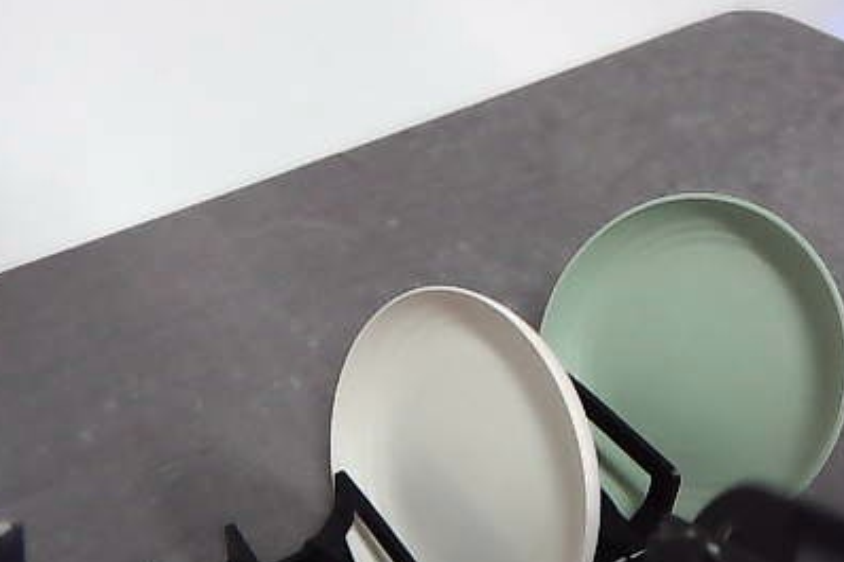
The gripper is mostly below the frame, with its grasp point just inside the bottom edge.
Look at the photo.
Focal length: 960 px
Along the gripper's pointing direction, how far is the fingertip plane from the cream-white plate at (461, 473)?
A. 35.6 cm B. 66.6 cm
A. 35.6 cm
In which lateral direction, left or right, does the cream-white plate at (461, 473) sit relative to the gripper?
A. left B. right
B. right
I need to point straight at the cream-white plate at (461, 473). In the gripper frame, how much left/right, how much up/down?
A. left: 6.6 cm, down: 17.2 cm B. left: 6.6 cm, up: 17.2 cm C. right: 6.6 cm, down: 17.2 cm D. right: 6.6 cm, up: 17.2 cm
C. right: 6.6 cm, down: 17.2 cm
